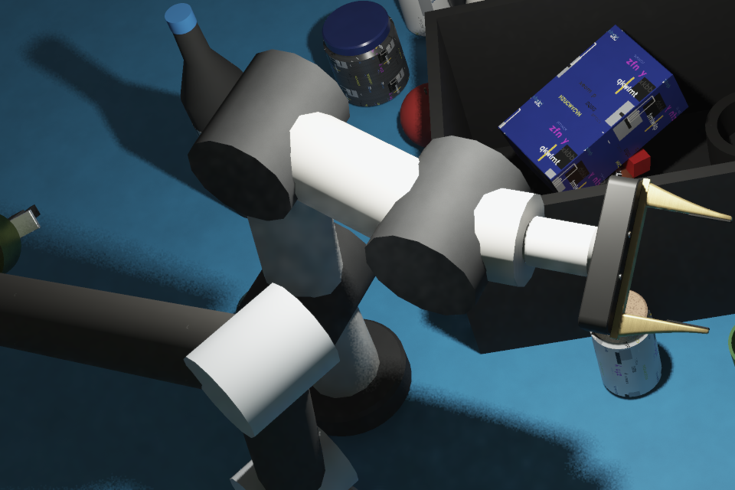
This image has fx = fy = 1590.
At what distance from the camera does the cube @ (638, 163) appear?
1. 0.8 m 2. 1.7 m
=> 2
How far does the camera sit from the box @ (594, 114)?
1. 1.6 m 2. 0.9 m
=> 1
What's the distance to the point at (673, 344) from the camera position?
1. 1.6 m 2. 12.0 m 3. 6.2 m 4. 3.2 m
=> 1
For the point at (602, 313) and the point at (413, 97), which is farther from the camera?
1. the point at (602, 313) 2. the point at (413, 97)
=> 2
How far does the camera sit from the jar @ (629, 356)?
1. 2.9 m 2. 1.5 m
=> 2
